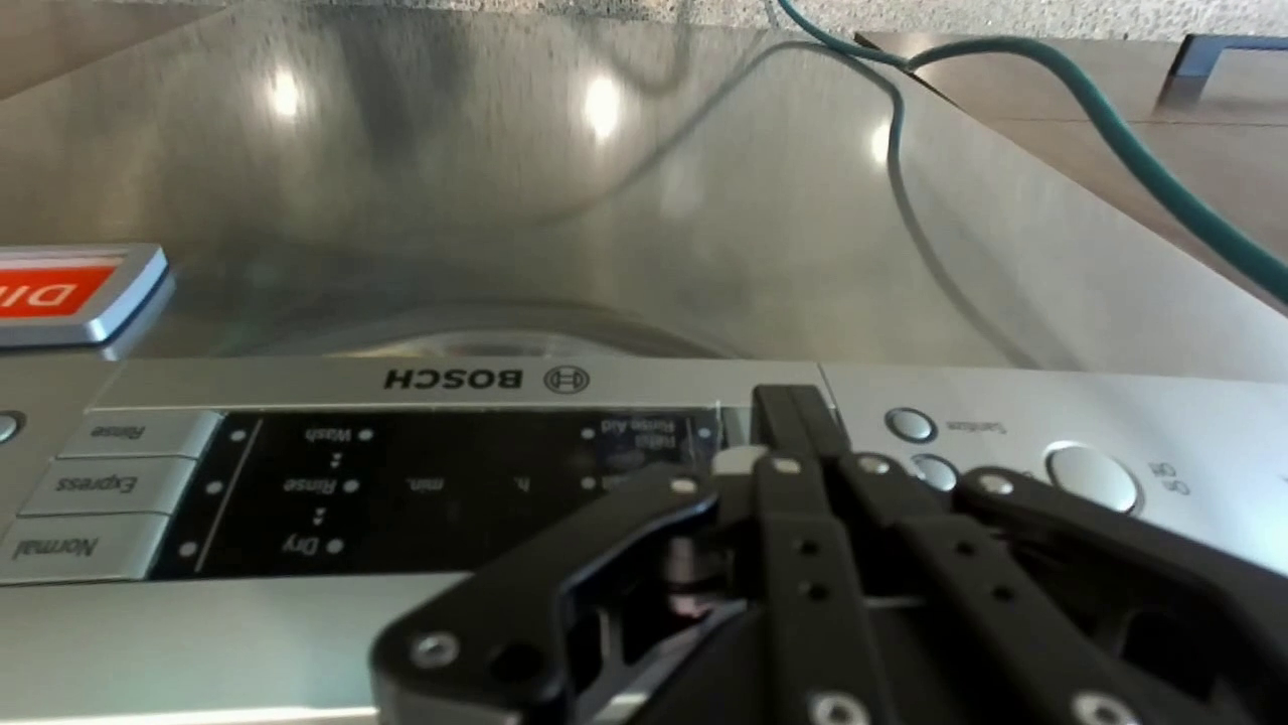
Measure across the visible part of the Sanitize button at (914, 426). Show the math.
Actual size ≈ 1.3 cm
Opposite edges: (887, 413), (935, 437)
Size in pixels = sqrt((935 - 887)^2 + (437 - 413)^2) = 54 px
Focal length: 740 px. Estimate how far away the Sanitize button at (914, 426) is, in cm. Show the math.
Depth = focal length * actual size / size in pixels = 740 * 1.3 / 54 = 17.8 cm
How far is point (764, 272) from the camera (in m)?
0.295
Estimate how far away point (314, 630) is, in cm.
13.9
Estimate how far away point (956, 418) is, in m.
0.193
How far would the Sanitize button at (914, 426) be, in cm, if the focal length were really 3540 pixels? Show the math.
Depth = focal length * actual size / size in pixels = 3540 * 1.3 / 54 = 85.2 cm
